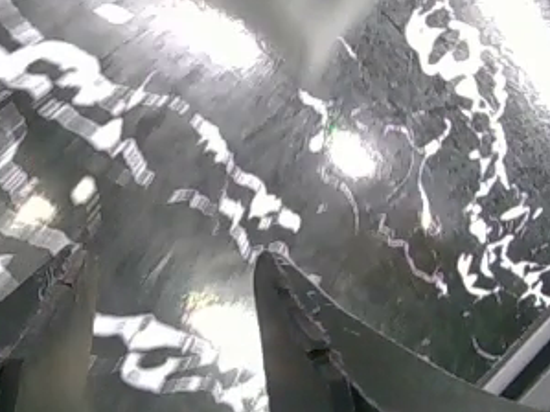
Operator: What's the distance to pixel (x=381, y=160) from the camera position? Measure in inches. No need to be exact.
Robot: around 12 in
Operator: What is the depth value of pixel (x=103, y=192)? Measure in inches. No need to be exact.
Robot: around 9 in
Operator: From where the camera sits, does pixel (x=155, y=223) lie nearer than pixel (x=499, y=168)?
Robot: yep
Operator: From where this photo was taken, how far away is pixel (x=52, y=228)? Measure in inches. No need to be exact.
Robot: around 9 in
